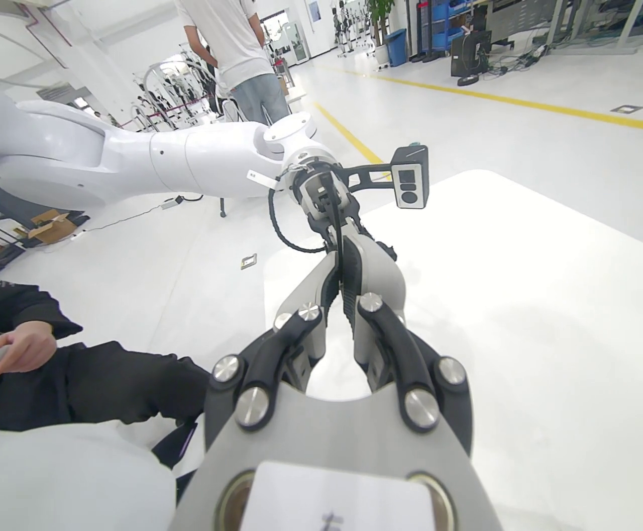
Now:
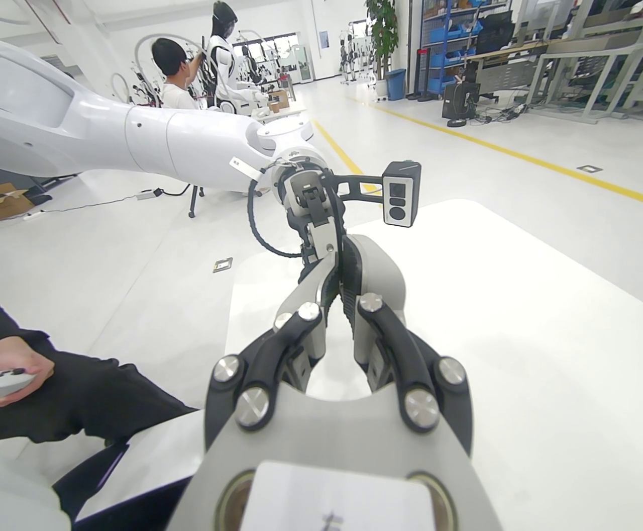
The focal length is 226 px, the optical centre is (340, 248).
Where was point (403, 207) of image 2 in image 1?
[414, 191]
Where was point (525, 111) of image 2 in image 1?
[546, 53]
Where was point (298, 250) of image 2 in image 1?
[320, 246]
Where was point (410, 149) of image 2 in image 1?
[419, 118]
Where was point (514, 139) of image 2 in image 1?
[535, 88]
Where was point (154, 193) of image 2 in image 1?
[176, 201]
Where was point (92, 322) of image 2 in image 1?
[145, 324]
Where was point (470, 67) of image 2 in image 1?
[479, 13]
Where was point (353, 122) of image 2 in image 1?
[356, 99]
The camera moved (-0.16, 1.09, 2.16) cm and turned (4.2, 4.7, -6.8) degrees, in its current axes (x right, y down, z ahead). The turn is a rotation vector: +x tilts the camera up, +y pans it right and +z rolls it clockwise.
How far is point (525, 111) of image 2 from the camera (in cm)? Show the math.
In image 1: (546, 53)
Lens distortion: small
Without the rotation = (546, 53) rotated by (-4.2, -4.7, 6.8) degrees = (523, 113)
Shift in x = 523 - 525 = -2 px, too small to triangulate
Depth by eye ≈ 307.2 cm
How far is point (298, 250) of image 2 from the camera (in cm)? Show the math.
In image 1: (320, 246)
Lens distortion: small
Without the rotation = (320, 246) rotated by (-4.2, -4.7, 6.8) degrees = (301, 259)
Shift in y = 259 - 250 = 9 px, too small to triangulate
Depth by eye ≈ 50.2 cm
